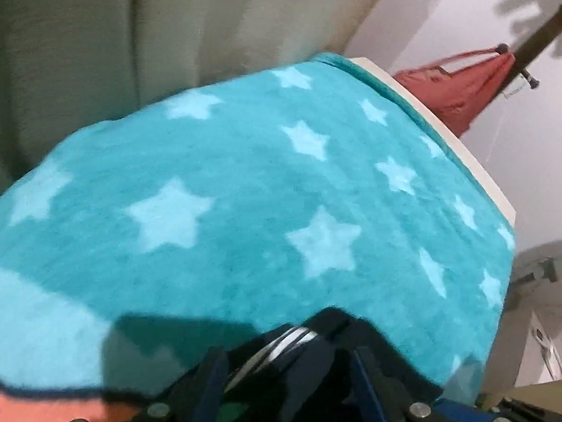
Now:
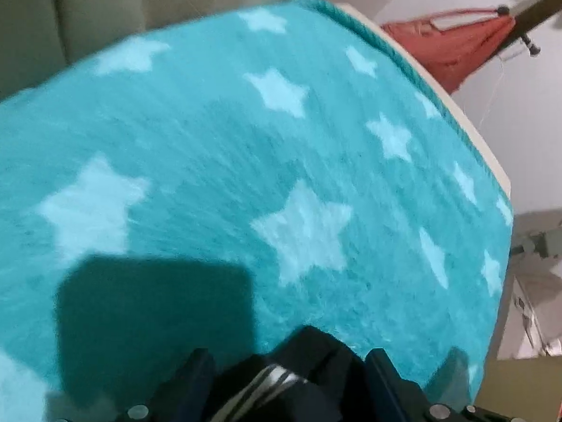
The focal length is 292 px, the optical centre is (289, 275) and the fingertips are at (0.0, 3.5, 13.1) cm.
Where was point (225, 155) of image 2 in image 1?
[266, 185]
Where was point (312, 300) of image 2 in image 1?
[329, 291]
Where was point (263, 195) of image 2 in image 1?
[294, 215]
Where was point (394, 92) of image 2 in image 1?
[402, 137]
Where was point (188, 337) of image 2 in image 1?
[236, 307]
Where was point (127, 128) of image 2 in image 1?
[194, 161]
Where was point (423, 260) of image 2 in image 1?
[420, 270]
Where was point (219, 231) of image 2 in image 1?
[262, 237]
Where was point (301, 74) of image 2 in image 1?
[324, 124]
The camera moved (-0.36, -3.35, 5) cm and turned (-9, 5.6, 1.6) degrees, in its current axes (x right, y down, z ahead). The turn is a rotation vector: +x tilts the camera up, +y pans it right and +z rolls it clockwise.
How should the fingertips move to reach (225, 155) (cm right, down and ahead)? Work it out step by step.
Same point in image 1: (266, 185)
Lens distortion: too large to triangulate
Depth by eye ≈ 14.6 cm
Right of the camera ≈ -3.5 cm
Down from the camera ≈ -6.5 cm
From the fingertips = (right, down, depth) - fingertips = (-3.5, -6.5, 14.6) - (0.0, 3.5, 13.1) = (-3.5, -10.0, 1.5) cm
Is that point where the fingertips would close? no
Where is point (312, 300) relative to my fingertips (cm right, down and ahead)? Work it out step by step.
Same point in image 1: (329, 291)
Lens distortion: small
With the camera's turn undone = (329, 291) rotated by (9, -5.6, -1.6) degrees = (300, 244)
Disparity in y = 244 - 300 = -56 px
Pixels from centre = 244 - 275 = -31 px
Depth = (focal length × move down - pixels from centre × move ahead) / disparity = (292 × (-3.35) - (-31) × 5) / (-56) = (-978.2 - (-155)) / (-56) = -823.2 / (-56) = 14.7 cm
Right of the camera = (x - centre x) × depth / focal length = (312 - 289) × 14.7 / 292 = 1.2 cm
Down from the camera = (y - centre y) × depth / focal length = (300 - 275) × 14.7 / 292 = 1.3 cm
From the fingertips = (right, down, depth) - fingertips = (1.2, 1.3, 14.7) - (0.0, 3.5, 13.1) = (1.2, -2.2, 1.6) cm
Is that point where the fingertips would close? no
